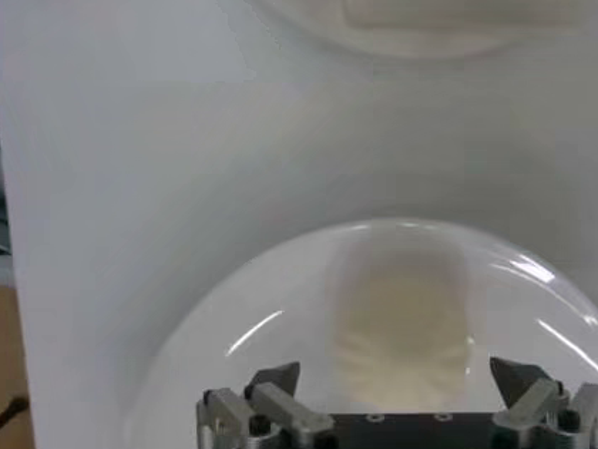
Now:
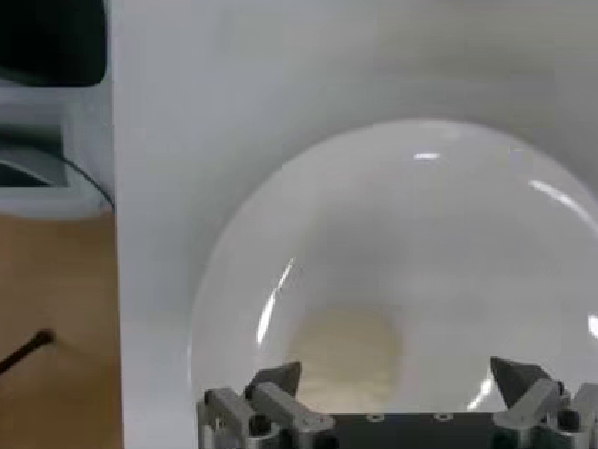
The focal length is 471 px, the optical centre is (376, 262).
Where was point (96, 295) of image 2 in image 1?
hidden
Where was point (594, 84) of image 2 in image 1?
[571, 153]
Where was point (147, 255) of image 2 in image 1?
[65, 397]
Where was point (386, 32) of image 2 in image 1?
[323, 114]
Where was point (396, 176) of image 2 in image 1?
[346, 286]
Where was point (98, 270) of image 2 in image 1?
hidden
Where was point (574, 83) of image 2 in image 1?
[547, 153]
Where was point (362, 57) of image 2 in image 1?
[297, 146]
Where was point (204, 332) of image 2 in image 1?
out of view
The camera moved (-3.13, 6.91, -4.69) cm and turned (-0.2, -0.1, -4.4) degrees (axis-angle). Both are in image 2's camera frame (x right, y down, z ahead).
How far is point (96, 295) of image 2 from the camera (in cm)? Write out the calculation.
Same point in image 1: hidden, so can't triangulate
Depth ≈ 101.6 cm
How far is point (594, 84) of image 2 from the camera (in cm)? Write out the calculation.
Same point in image 1: (571, 153)
Lens distortion: small
With the camera's turn undone = (571, 153) rotated by (0.2, 0.1, 4.4) degrees = (580, 167)
Disparity in y = 167 − 84 = 83 px
Pixels from centre = 167 − 262 = -95 px
Depth = (focal length × move down − pixels from centre × move ahead) / disparity = (471 × 6.91 − (-95) × (-4.69)) / 83 = (3254.61 − 445.55) / 83 = 2809.06 / 83 = 33.8 cm
